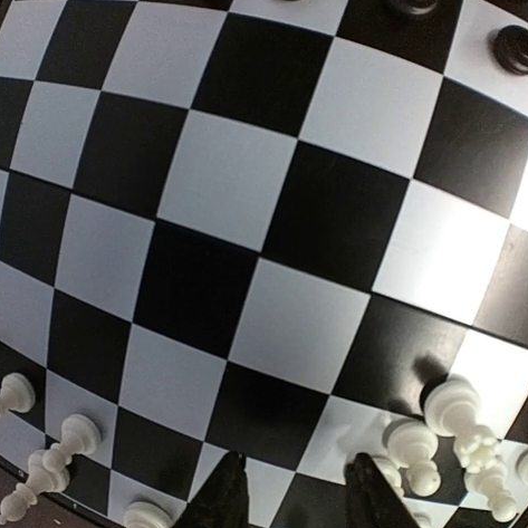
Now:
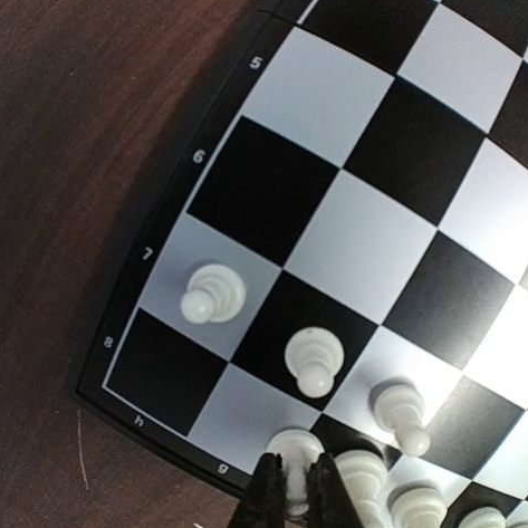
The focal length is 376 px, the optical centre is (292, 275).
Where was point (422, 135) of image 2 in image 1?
[30, 214]
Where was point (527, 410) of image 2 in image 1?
[205, 441]
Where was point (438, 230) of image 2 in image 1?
[55, 289]
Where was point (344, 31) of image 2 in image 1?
out of view
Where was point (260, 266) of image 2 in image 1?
out of view
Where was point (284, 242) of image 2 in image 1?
out of view
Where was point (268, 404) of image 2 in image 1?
[18, 427]
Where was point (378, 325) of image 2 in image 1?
[46, 368]
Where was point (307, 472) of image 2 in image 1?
on the gripper
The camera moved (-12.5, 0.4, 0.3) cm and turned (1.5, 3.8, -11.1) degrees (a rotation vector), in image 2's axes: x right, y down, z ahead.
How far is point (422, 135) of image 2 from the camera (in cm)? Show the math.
In image 1: (30, 214)
Lens distortion: too large to triangulate
Depth by eye: about 9.6 cm
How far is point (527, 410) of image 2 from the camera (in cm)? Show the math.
In image 1: (205, 441)
Lens distortion: too large to triangulate
Depth by eye: about 10.5 cm
